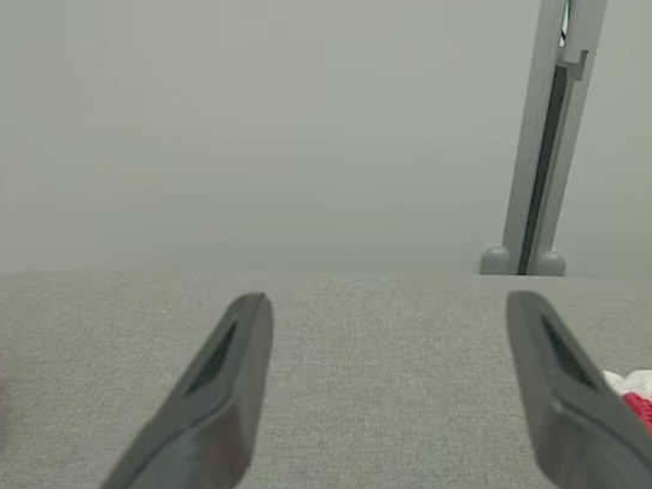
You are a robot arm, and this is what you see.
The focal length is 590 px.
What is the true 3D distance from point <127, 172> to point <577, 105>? 56.2 cm
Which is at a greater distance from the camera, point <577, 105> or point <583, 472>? point <577, 105>
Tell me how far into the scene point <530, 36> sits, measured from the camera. 67.2 cm
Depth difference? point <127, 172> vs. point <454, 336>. 39.7 cm
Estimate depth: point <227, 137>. 74.9 cm
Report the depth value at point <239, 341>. 8.9 cm
